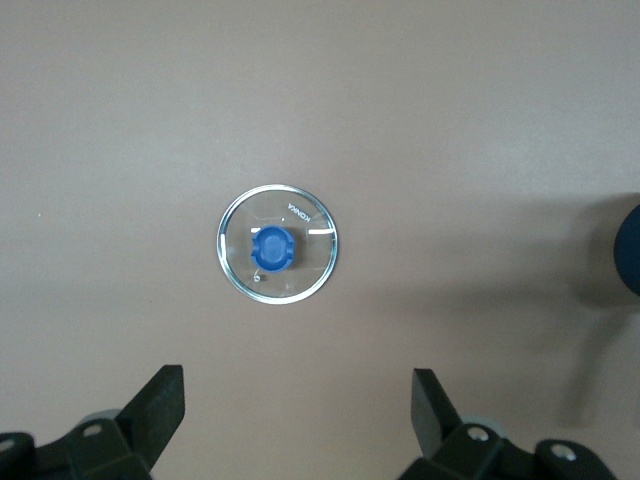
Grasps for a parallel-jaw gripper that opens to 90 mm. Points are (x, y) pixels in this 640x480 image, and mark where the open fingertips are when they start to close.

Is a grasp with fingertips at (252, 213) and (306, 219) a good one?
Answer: No

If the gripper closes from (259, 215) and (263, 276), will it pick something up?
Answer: Yes

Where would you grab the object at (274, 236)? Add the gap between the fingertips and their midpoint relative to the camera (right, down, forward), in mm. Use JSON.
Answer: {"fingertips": [[257, 223], [294, 269]], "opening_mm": 82, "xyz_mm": [-65, 3, 537]}

